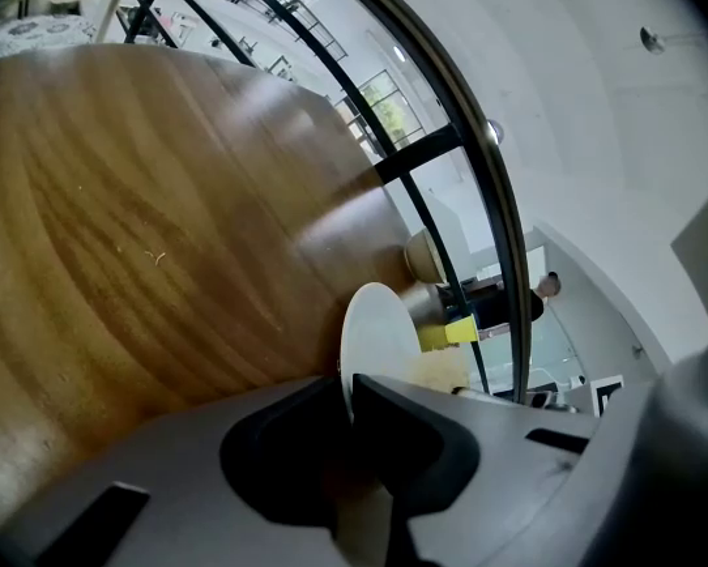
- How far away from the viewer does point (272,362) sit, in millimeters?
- Approx. 80 mm
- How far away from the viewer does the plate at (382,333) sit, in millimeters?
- Approx. 154 mm
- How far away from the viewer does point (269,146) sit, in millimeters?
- Approx. 126 mm
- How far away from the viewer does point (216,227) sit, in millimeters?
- Approx. 75 mm
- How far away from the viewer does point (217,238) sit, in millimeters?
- Approx. 75 mm
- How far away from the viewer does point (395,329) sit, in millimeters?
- Approx. 168 mm
